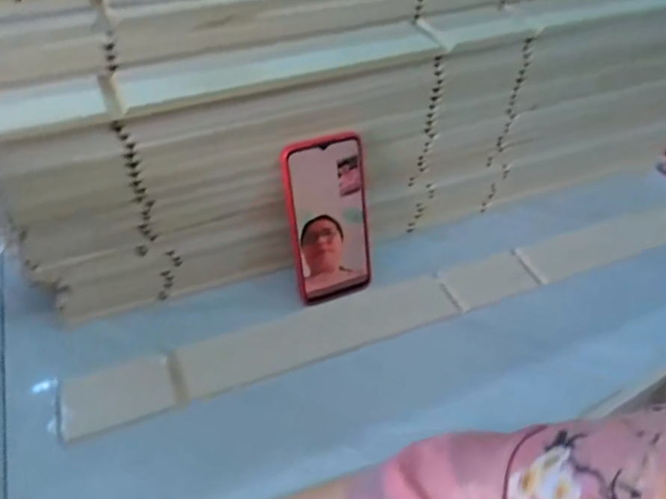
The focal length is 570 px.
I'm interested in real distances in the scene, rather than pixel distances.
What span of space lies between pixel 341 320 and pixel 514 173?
10.62 inches

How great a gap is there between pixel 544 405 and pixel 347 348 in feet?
0.608

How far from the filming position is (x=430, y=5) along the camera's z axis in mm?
545

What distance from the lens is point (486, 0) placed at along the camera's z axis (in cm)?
52.5

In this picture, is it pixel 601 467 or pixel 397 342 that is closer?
pixel 601 467

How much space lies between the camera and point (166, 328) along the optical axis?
0.542m

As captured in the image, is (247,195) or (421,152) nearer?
(247,195)

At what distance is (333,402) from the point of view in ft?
1.584

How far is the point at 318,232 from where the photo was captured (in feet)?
1.773

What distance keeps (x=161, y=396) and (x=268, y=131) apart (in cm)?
24.5

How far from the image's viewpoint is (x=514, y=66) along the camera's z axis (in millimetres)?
554

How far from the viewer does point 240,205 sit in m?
0.525

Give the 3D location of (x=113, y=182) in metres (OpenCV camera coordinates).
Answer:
(-0.176, -0.053, 0.453)

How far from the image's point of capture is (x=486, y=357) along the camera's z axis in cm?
53.6

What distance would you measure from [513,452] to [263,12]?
1.320ft

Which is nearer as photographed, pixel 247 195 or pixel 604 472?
pixel 604 472

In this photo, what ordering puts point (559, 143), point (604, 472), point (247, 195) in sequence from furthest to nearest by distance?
1. point (559, 143)
2. point (247, 195)
3. point (604, 472)

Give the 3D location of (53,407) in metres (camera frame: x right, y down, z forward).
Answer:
(-0.236, 0.133, 0.479)

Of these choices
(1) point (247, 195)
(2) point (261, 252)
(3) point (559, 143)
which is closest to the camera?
(1) point (247, 195)

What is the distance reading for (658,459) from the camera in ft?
0.666

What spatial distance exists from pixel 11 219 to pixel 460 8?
44.6 centimetres

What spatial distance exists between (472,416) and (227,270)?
26.9 cm

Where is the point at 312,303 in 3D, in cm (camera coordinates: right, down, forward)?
(-2.1, 5.5, 57.5)
